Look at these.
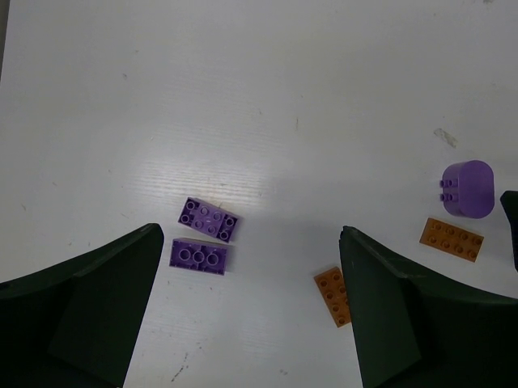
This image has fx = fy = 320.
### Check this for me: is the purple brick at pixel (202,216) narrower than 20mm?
nope

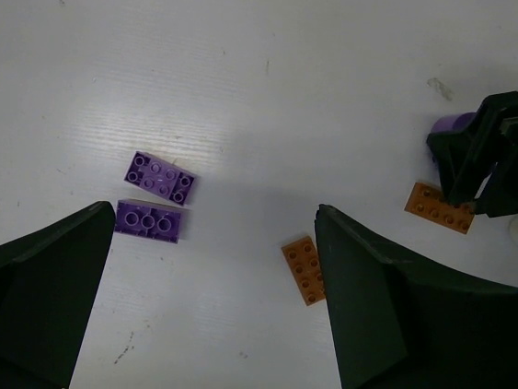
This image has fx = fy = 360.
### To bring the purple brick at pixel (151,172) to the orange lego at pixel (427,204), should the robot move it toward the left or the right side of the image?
right

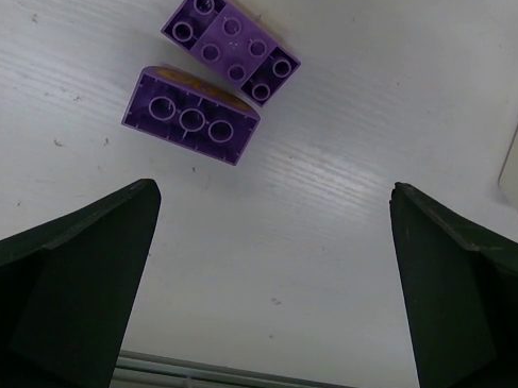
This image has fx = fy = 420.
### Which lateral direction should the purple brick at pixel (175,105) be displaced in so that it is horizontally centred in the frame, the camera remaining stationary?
right

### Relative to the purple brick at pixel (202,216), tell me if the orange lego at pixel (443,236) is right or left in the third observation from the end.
right

